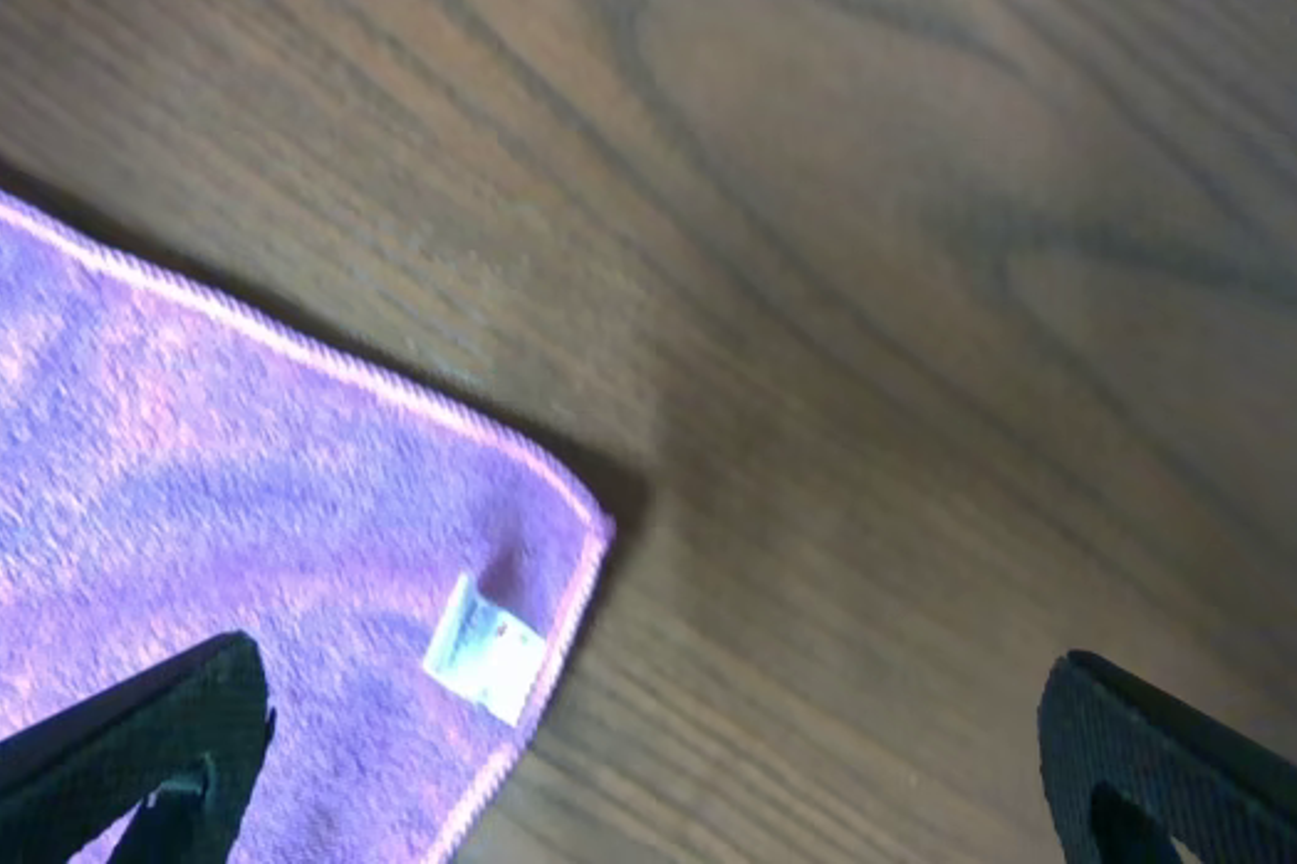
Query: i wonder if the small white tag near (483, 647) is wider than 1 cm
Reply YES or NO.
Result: YES
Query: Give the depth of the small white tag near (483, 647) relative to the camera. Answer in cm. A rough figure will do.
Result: Approx. 19 cm
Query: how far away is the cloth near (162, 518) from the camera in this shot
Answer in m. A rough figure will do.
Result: Approx. 0.18 m
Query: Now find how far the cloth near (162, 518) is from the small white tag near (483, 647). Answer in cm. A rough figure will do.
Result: Approx. 8 cm
